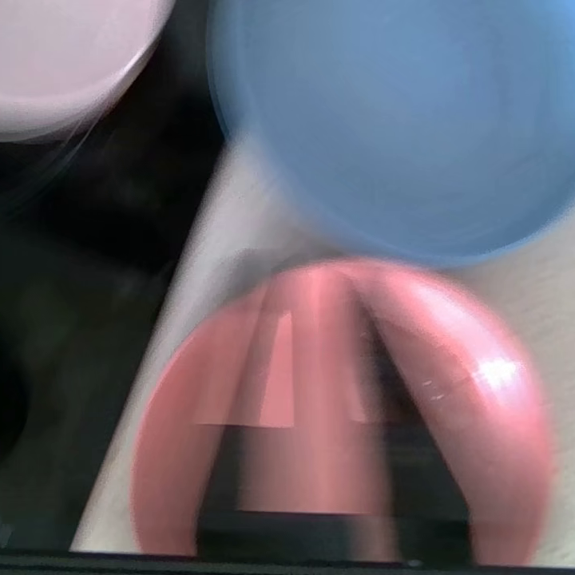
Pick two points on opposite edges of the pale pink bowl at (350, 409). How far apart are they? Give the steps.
Physical size ≈ 20.1 cm
Edges: (149, 403), (545, 415)
Size in the image = √((545 − 149)² + (415 − 403)²) = 396 px
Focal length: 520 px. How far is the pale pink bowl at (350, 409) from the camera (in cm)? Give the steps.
Distance from the camera = focal length × physical size ÷ size in the image = 520 × 20.1 ÷ 396 = 26.4 cm
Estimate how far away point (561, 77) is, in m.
0.282
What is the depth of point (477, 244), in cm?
26.0
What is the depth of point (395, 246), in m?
0.252
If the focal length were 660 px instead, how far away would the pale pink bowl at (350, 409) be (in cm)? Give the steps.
Distance from the camera = focal length × physical size ÷ size in the image = 660 × 20.1 ÷ 396 = 33.5 cm
